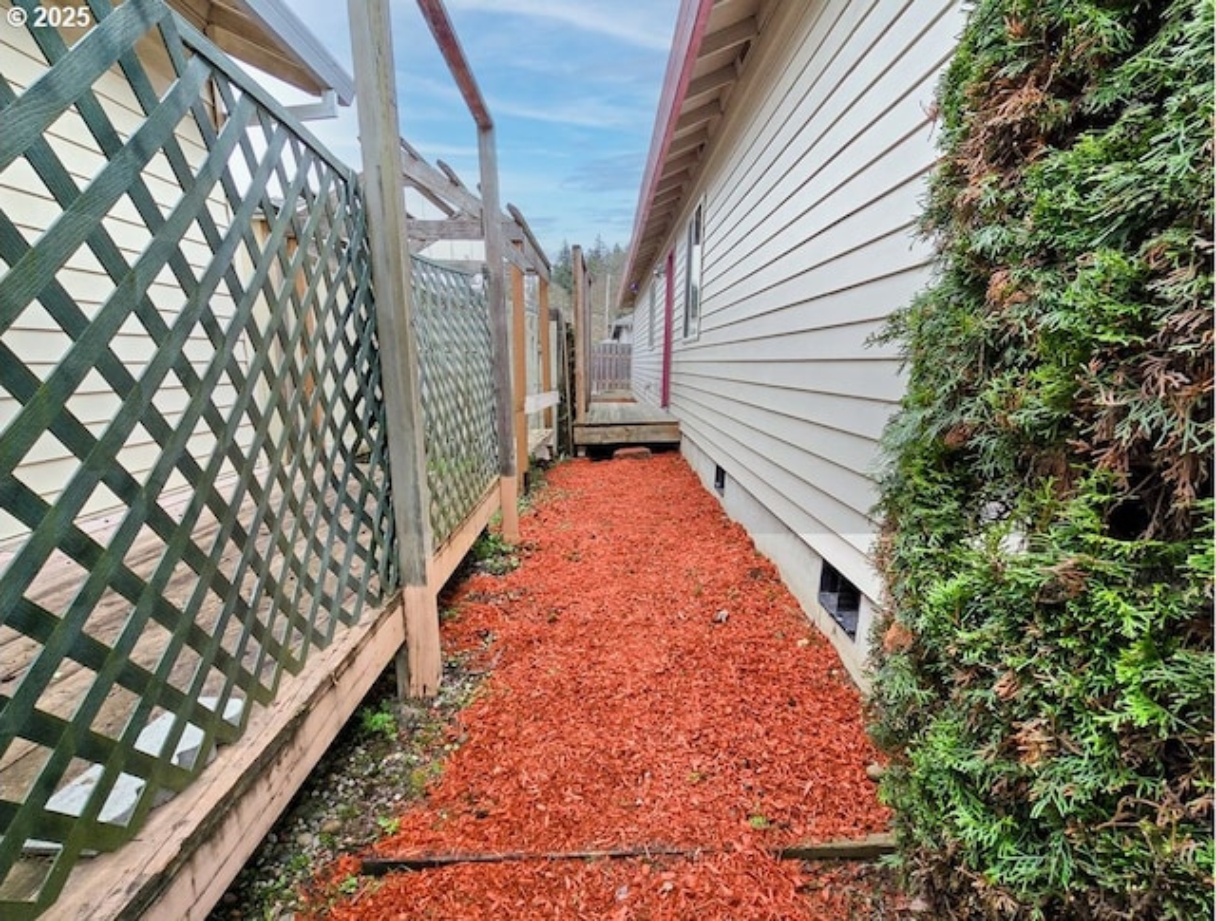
Q1. Find the real distance, not the image one, between the wooden fence post seen at (500, 323) and the green lattice fence panel seen at (453, 390). (in meters)
A1. ~0.74 metres

Q2. How long is it, the wooden fence post seen at (500, 323)? (in meters)
A2. I'd put the wooden fence post seen at (500, 323) at 2.36 metres.

Q3. Check whether the width of the wooden fence post seen at (500, 323) is under 0.06 metres.
A3. No.

Q4. Which one is more distant from the lens: the green lattice fence panel seen at (453, 390) or the wooden fence post seen at (500, 323)?
A4. The more distant is the wooden fence post.

